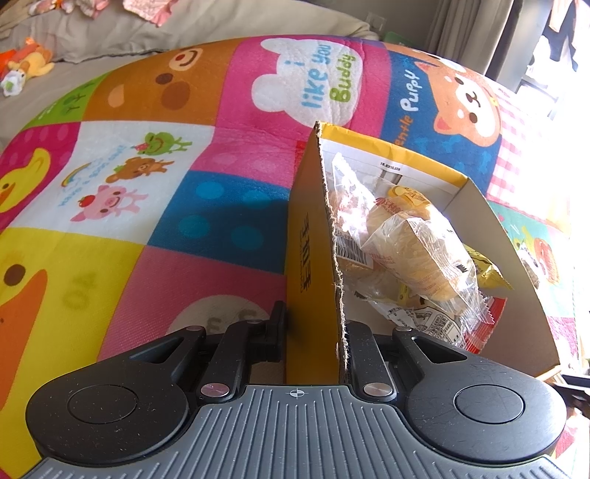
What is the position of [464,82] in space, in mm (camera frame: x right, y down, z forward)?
(252, -247, 309)

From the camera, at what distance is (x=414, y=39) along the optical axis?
709mm

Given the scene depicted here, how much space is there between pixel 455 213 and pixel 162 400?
0.259 metres

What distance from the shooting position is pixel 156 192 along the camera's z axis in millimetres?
208

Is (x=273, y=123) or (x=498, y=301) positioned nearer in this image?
(x=498, y=301)

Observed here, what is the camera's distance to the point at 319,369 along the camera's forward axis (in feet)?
0.277

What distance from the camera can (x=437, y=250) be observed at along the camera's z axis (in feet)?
0.413

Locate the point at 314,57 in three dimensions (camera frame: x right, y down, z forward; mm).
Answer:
(19, -232, 283)

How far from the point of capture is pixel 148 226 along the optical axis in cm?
18.1

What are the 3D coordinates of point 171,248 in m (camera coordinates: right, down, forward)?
(-0.087, 0.002, 0.173)

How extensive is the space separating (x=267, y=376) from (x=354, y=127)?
0.287 metres

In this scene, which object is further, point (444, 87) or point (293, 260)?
point (444, 87)

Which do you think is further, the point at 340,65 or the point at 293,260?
the point at 340,65

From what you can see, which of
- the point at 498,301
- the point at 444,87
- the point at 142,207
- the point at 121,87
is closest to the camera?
the point at 498,301

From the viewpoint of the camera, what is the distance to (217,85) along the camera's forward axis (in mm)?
275

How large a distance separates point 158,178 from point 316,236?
18.2 cm

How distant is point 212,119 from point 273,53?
4.46 inches

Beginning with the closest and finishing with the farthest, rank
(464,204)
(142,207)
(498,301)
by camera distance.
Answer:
(498,301)
(142,207)
(464,204)

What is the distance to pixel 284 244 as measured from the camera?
20.2 cm

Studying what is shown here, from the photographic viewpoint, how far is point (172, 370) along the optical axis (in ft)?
0.207

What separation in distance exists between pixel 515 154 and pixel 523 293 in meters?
0.324

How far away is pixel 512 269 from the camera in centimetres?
15.2

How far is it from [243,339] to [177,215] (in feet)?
0.477
